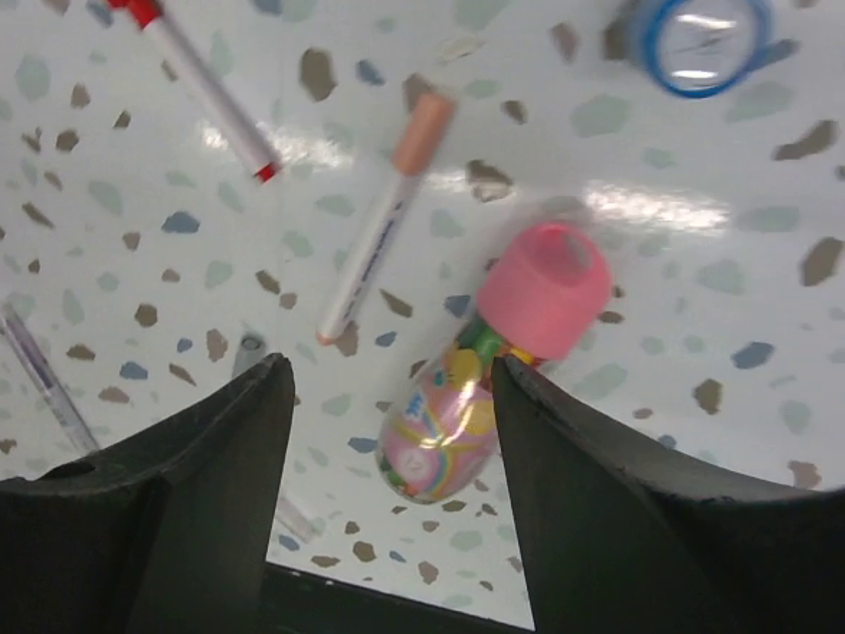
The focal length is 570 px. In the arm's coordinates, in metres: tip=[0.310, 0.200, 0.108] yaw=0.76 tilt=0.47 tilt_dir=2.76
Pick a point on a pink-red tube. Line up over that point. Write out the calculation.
Pink-red tube: at (451, 415)
Where the gripper would land: (443, 237)
Error right in the image ~ 0.011 m
Error up in the image ~ -0.060 m
Image right, in the arm's axes = (cos(yaw), sin(yaw)) = (cos(0.76), sin(0.76)) = (0.725, 0.689)
Image up, in the arm's axes = (-sin(yaw), cos(yaw)) = (-0.689, 0.725)
Move = error right * image right + error up * image up = 0.011 * (0.725, 0.689) + (-0.060) * (-0.689, 0.725) = (0.049, -0.036) m
New position = tip + move = (0.310, 0.200) + (0.049, -0.036) = (0.359, 0.164) m
Length of the move = sqrt(0.049**2 + (-0.036)**2) = 0.061 m
Lined up to begin with (within 0.02 m)? 0.061 >= 0.02, so no
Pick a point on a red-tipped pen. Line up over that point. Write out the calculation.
Red-tipped pen: at (176, 51)
Where the gripper would land: (443, 237)
Error right in the image ~ -0.105 m
Error up in the image ~ 0.072 m
Image right, in the arm's axes = (cos(yaw), sin(yaw)) = (cos(0.76), sin(0.76)) = (0.725, 0.689)
Image up, in the arm's axes = (-sin(yaw), cos(yaw)) = (-0.689, 0.725)
Move = error right * image right + error up * image up = -0.105 * (0.725, 0.689) + 0.072 * (-0.689, 0.725) = (-0.126, -0.020) m
New position = tip + move = (0.310, 0.200) + (-0.126, -0.020) = (0.184, 0.180) m
Length of the move = sqrt((-0.126)**2 + (-0.020)**2) = 0.128 m
Lined up to begin with (within 0.02 m)? 0.128 >= 0.02, so no
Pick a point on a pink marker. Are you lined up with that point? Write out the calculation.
Pink marker: at (387, 216)
Where the gripper would land: (443, 237)
Error right in the image ~ -0.021 m
Error up in the image ~ 0.011 m
Image right, in the arm's axes = (cos(yaw), sin(yaw)) = (cos(0.76), sin(0.76)) = (0.725, 0.689)
Image up, in the arm's axes = (-sin(yaw), cos(yaw)) = (-0.689, 0.725)
Move = error right * image right + error up * image up = -0.021 * (0.725, 0.689) + 0.011 * (-0.689, 0.725) = (-0.023, -0.006) m
New position = tip + move = (0.310, 0.200) + (-0.023, -0.006) = (0.287, 0.194) m
Length of the move = sqrt((-0.023)**2 + (-0.006)**2) = 0.024 m
Lined up (within 0.02 m)? 0.024 >= 0.02, so no
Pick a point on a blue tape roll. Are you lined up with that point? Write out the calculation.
Blue tape roll: at (701, 32)
Where the gripper would land: (443, 237)
Error right in the image ~ 0.069 m
Error up in the image ~ 0.080 m
Image right, in the arm's axes = (cos(yaw), sin(yaw)) = (cos(0.76), sin(0.76)) = (0.725, 0.689)
Image up, in the arm's axes = (-sin(yaw), cos(yaw)) = (-0.689, 0.725)
Move = error right * image right + error up * image up = 0.069 * (0.725, 0.689) + 0.080 * (-0.689, 0.725) = (-0.005, 0.106) m
New position = tip + move = (0.310, 0.200) + (-0.005, 0.106) = (0.305, 0.306) m
Length of the move = sqrt((-0.005)**2 + 0.106**2) = 0.106 m
Lined up (within 0.02 m)? 0.106 >= 0.02, so no
